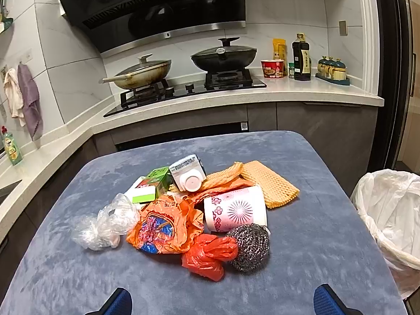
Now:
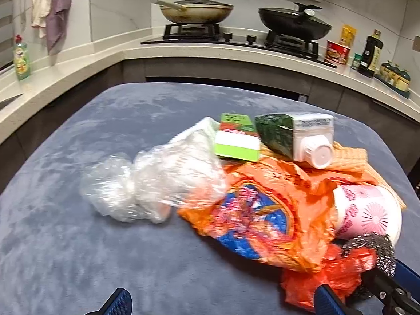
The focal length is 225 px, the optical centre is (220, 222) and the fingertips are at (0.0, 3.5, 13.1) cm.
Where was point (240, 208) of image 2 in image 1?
[148, 229]
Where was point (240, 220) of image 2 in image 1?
[148, 235]
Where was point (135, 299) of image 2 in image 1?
[104, 289]
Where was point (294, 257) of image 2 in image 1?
[171, 246]
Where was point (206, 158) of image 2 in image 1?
[127, 207]
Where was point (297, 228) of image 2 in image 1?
[174, 231]
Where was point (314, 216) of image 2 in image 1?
[184, 221]
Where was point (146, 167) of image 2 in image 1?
[100, 218]
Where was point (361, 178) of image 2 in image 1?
[230, 186]
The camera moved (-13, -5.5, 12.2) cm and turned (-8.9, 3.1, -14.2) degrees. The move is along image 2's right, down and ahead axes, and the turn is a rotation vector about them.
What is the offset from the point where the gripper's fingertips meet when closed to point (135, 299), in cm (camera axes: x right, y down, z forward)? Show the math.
In image 1: (104, 289)
Lens distortion: noticeable, but triangulation still works here
Corrected for the turn = (104, 289) rotated by (8.9, -3.1, 14.2) degrees = (82, 222)
Parallax in y = 222 − 299 = -77 px
Pixels from centre = 222 − 222 = 0 px
Depth = (focal length × move down − pixels from centre × move ahead) / parallax = (225 × (-5.5) − 0 × 12.2) / (-77) = (-1237.5 − 0) / (-77) = -1237.5 / (-77) = 16.1 cm
Right of the camera ≈ -6.8 cm
Down from the camera ≈ 6.2 cm
Offset = (right, down, depth) − fingertips = (-6.8, 6.2, 16.1) − (0.0, 3.5, 13.1) = (-6.8, 2.7, 3.0) cm
Would the fingertips close on that exact spot? no
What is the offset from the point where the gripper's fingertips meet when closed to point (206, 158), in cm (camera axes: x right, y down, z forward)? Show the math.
In image 1: (127, 207)
Lens distortion: too large to triangulate
Depth ≈ 17.7 cm
Right of the camera = (x − centre x) × depth / focal length = (206 − 220) × 17.7 / 225 = -1.1 cm
Down from the camera = (y − centre y) × depth / focal length = (158 − 222) × 17.7 / 225 = -5.0 cm
Offset = (right, down, depth) − fingertips = (-1.1, -5.0, 17.7) − (0.0, 3.5, 13.1) = (-1.1, -8.5, 4.6) cm
Would the fingertips close on that exact spot? no
